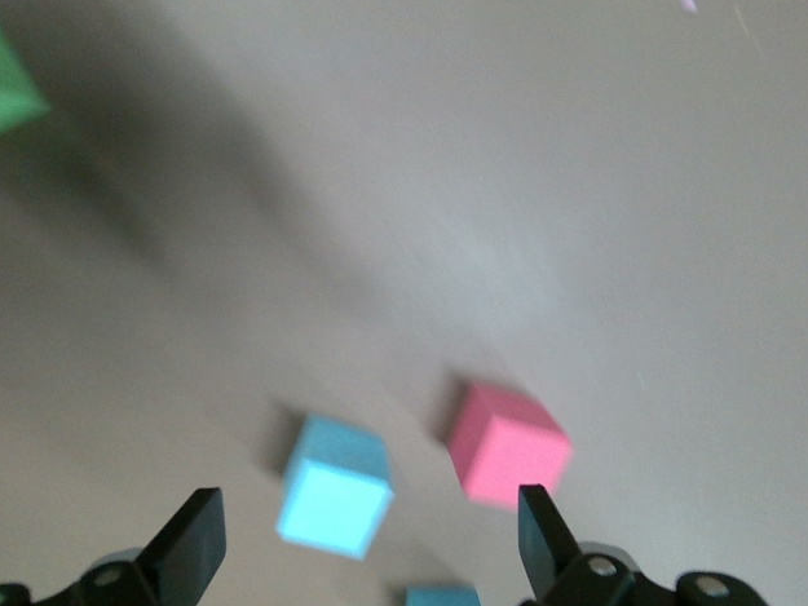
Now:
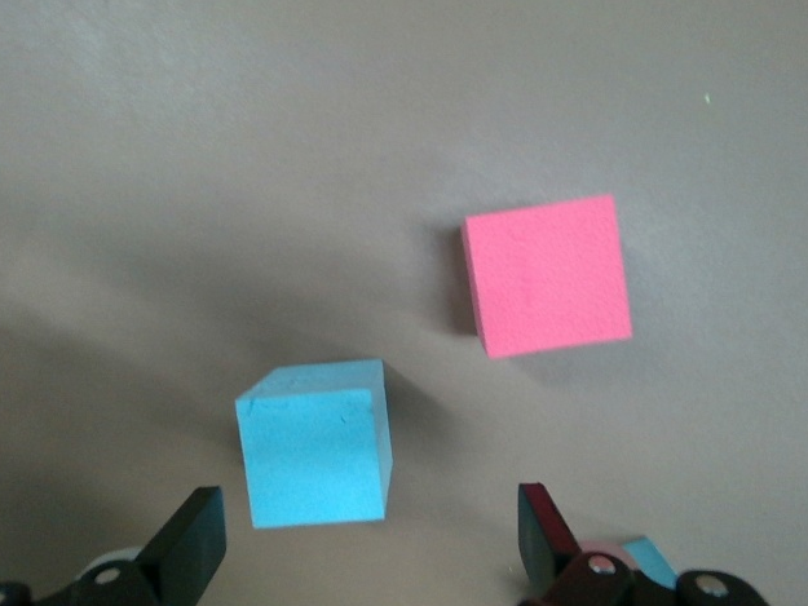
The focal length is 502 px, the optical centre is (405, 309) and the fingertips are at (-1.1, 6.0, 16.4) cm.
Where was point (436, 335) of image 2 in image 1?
[424, 439]
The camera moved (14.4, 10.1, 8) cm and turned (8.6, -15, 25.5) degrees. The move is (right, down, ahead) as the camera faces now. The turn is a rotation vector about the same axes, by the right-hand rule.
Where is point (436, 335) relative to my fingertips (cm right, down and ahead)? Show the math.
Same point in image 1: (424, 439)
Lens distortion: small
With the camera's turn undone = (424, 439) rotated by (-8.6, 15, -25.5) degrees = (640, 477)
Parallax in x = 640 - 436 = 204 px
Pixels from centre = 640 - 405 = 235 px
Depth = (focal length * move right - pixels from centre * move ahead) / parallax = (502 * 14.4 - 235 * 8) / 204 = (7228.8 - 1880) / 204 = 5348.8 / 204 = 26.2 cm
Right of the camera = (x - centre x) * depth / focal length = (436 - 405) * 26.2 / 502 = 1.6 cm
Down from the camera = (y - centre y) * depth / focal length = (335 - 309) * 26.2 / 502 = 1.4 cm
From the fingertips = (right, down, depth) - fingertips = (1.6, 1.4, 26.2) - (-1.1, 6.0, 16.4) = (2.7, -4.6, 9.8) cm
Between the fingers? no
